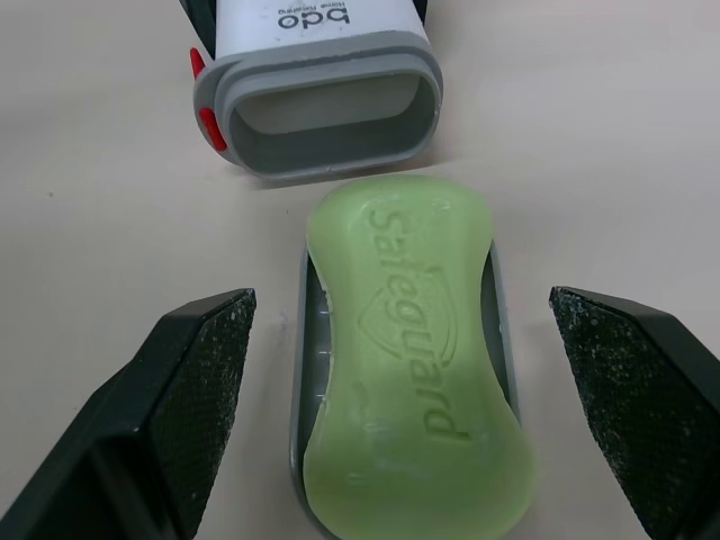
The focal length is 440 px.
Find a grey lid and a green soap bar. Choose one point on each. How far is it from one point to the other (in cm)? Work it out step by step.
Grey lid: pixel (239, 79), depth ≈ 11.2 cm
Green soap bar: pixel (419, 455), depth ≈ 8.1 cm
Gap across the image ≈ 9.3 cm
Depth gap = 11.2 − 8.1 = 3.1 cm
Straight-line distance = √(gap across the image² + depth gap²) = √(9.3² + 3.1²) = 9.8 cm
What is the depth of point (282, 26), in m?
0.12
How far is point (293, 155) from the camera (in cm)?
13.2
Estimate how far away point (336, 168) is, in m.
0.13
